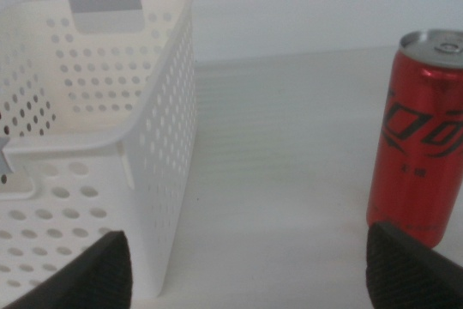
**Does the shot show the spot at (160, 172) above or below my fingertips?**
The spot at (160, 172) appears above the fingertips in the shot.

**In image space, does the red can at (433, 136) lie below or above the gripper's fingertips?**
The red can at (433, 136) appears above the gripper's fingertips in the picture.

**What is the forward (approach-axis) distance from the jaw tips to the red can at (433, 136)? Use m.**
Roughly 0.107 meters ahead of the tips.

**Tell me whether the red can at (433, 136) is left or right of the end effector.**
Right, I think.

